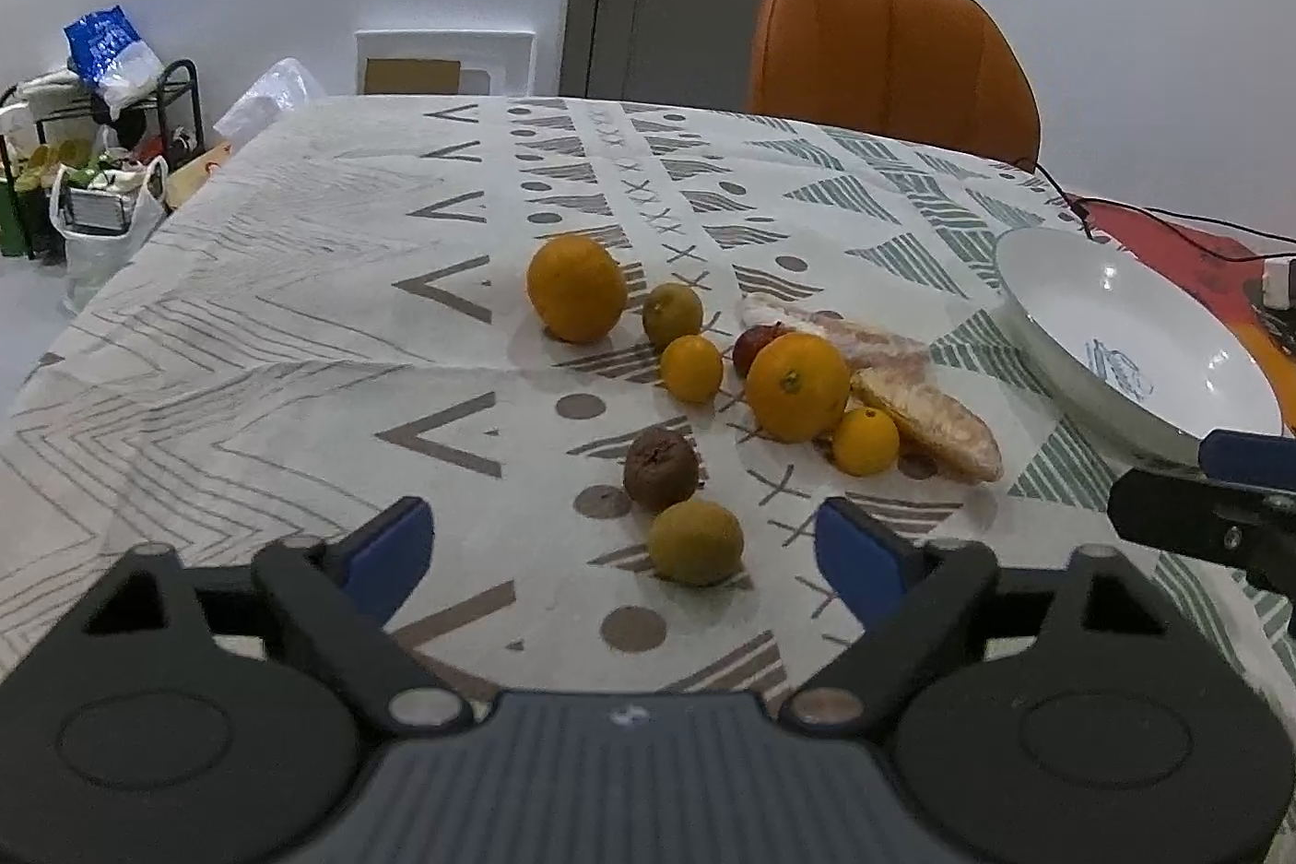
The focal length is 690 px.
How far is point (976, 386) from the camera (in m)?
0.284
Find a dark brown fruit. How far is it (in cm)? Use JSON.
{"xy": [662, 470], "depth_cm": 20.4}
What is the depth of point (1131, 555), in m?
0.208
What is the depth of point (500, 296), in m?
0.289
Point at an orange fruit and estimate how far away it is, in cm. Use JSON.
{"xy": [575, 283], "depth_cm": 26.0}
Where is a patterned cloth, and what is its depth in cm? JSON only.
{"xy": [324, 341], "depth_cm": 25.1}
